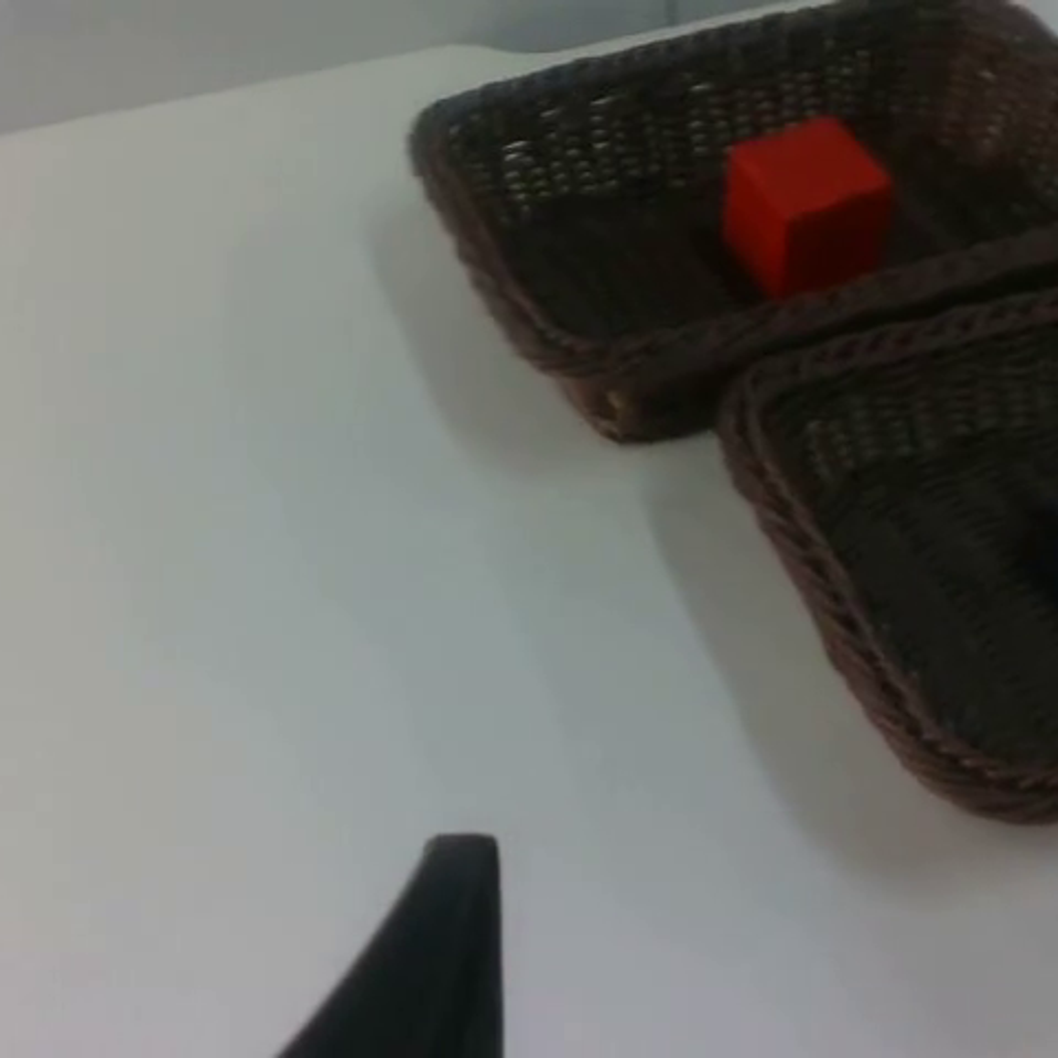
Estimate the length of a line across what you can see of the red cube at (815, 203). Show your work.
True span ~ 7.3 cm
Edges: (724, 232), (890, 181)
Span in the image = sqrt((890 - 724)**2 + (232 - 181)**2) = 174 px
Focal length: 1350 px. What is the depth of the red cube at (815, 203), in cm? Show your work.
Depth = focal length * true span / span in the image = 1350 * 7.3 / 174 = 56.6 cm
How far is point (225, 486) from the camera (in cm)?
54.3
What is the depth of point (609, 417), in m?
0.53
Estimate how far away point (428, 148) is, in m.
0.57
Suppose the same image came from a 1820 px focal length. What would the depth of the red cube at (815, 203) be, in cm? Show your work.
Depth = focal length * true span / span in the image = 1820 * 7.3 / 174 = 76.4 cm
